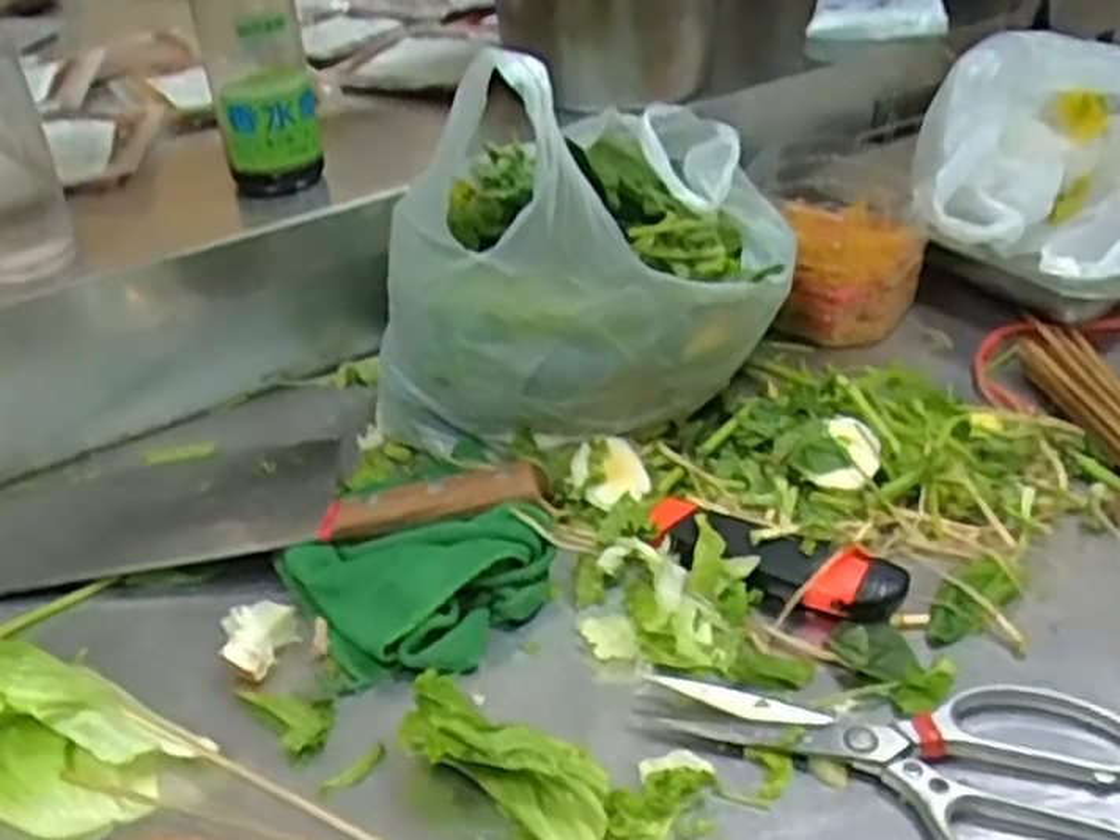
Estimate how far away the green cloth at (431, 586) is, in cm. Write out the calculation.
Edge pixels: (301, 601), (555, 552)
True size ≈ 13.7 cm
Apparent size = sqrt((555 - 301)^2 + (601 - 552)^2) = 259 px
Focal length ≈ 1080 px
Depth = focal length * true size / apparent size = 1080 * 13.7 / 259 = 57.1 cm
